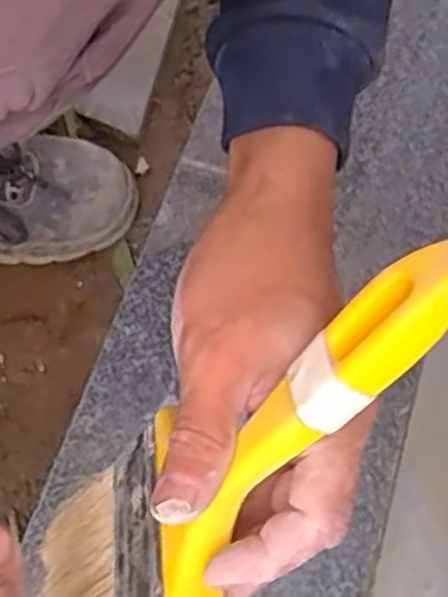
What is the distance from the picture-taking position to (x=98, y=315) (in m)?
0.647

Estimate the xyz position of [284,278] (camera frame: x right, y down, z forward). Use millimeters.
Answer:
(20, -7, 255)

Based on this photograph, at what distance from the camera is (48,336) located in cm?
64.3

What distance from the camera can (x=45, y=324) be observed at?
0.646 m

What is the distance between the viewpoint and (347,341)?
0.713 ft

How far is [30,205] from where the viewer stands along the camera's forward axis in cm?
62.4

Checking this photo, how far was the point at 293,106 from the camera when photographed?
0.903 ft

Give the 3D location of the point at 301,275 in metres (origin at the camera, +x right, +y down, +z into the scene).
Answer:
(0.026, -0.008, 0.257)

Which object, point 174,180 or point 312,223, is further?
point 174,180

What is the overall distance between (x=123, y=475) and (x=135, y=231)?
0.401 m

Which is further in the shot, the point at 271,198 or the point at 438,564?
the point at 438,564

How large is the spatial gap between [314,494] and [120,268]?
1.533 ft

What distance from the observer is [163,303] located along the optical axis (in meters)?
0.539

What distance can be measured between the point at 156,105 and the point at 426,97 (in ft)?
0.858

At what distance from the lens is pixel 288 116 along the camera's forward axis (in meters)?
0.276

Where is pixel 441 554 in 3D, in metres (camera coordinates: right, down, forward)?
(0.106, 0.125, 0.375)

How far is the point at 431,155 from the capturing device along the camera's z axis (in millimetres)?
603

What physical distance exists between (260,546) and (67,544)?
115 mm

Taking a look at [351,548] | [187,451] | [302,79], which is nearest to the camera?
[187,451]

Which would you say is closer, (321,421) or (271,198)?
(321,421)

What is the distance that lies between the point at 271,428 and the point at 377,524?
0.921ft

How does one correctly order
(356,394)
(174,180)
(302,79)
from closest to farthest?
(356,394)
(302,79)
(174,180)

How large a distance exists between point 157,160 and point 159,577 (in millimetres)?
510
